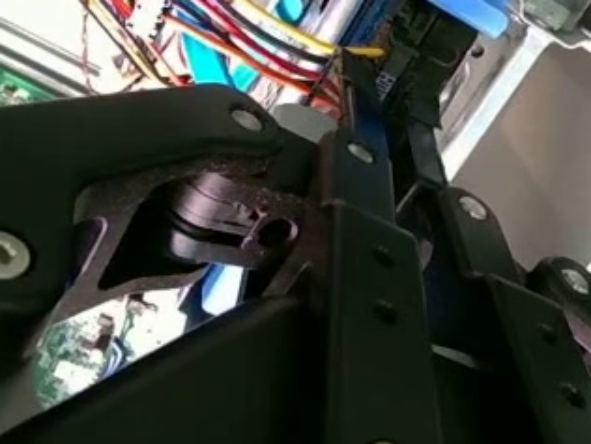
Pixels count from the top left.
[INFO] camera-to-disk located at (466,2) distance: 14.7 centimetres
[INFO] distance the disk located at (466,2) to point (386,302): 8.5 centimetres
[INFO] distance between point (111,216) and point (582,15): 11.7 centimetres
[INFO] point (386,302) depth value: 8.6 centimetres
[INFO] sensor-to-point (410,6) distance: 16.0 centimetres
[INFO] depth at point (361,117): 13.1 centimetres
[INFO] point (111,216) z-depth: 9.4 centimetres
